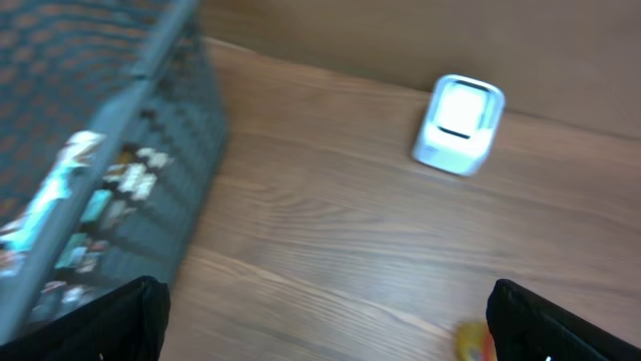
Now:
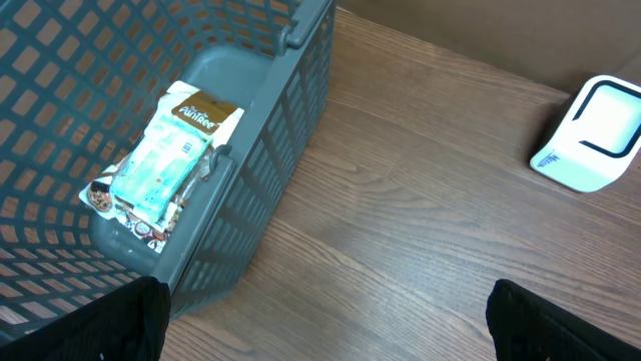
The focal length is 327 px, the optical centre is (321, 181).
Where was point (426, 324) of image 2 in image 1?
[346, 319]
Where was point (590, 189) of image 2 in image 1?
[466, 170]
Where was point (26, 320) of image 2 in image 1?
out of view
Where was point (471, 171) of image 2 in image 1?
[369, 173]
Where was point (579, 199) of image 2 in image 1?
[461, 181]
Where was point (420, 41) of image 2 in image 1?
[311, 68]
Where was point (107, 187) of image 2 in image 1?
[9, 243]
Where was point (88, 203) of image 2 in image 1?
out of view
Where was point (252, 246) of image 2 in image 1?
[164, 274]
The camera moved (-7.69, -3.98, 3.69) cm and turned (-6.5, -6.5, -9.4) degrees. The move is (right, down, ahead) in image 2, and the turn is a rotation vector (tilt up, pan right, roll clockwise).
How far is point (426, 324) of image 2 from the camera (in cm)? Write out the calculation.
In image 1: (346, 319)
Lens distortion: small
With the camera's turn undone = (346, 319) rotated by (6.5, 6.5, 9.4) degrees = (362, 284)
Disparity in x = 362 - 426 = -64 px
Pixels from centre = 362 - 321 = 41 px
Depth = (focal length * move right - pixels from centre * move ahead) / disparity = (327 * (-7.69) - 41 * 3.69) / (-64) = (-2514.63 - 151.29) / (-64) = -2665.92 / (-64) = 41.7 cm
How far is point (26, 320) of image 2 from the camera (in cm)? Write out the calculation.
In image 1: out of view, so can't triangulate
Estimated depth ~ 22.6 cm
